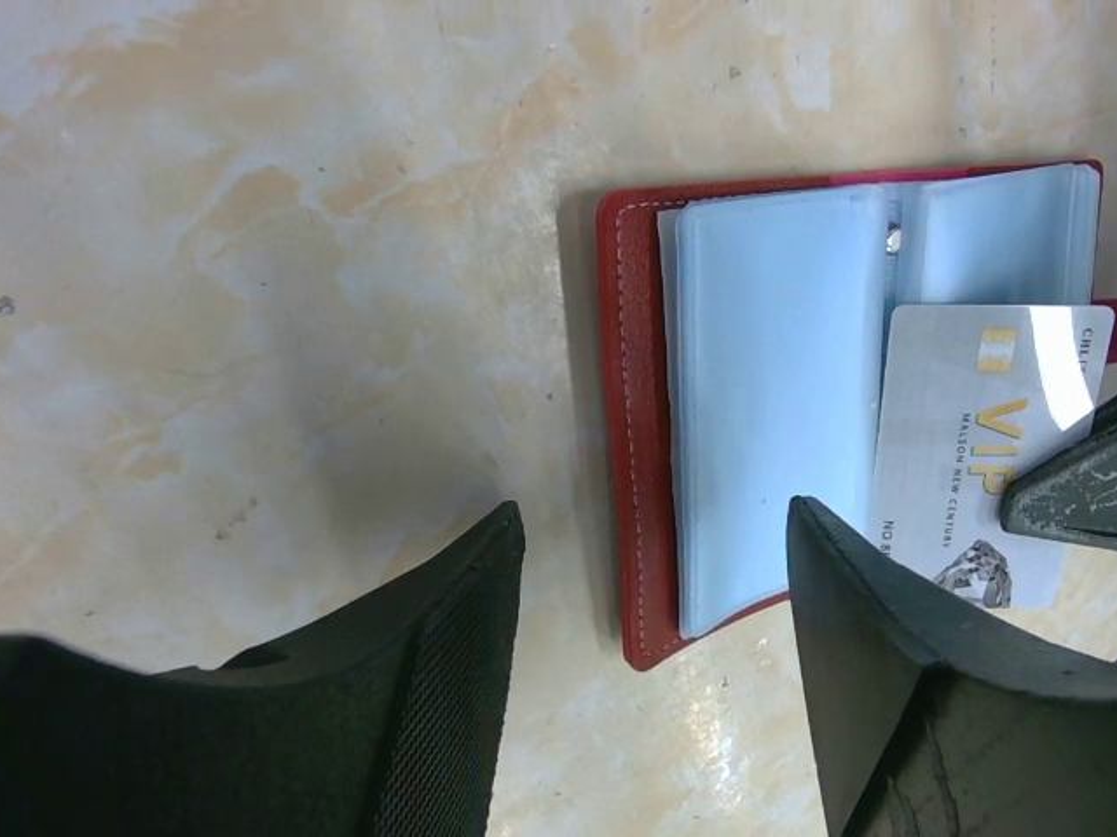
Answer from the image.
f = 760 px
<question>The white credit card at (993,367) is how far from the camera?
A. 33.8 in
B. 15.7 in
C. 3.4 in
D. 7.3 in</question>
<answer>D</answer>
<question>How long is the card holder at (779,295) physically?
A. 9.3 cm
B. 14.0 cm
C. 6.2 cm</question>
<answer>A</answer>
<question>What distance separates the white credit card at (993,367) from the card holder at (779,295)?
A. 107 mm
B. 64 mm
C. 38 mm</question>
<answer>B</answer>
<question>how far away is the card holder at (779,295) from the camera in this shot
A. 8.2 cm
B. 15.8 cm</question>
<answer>B</answer>
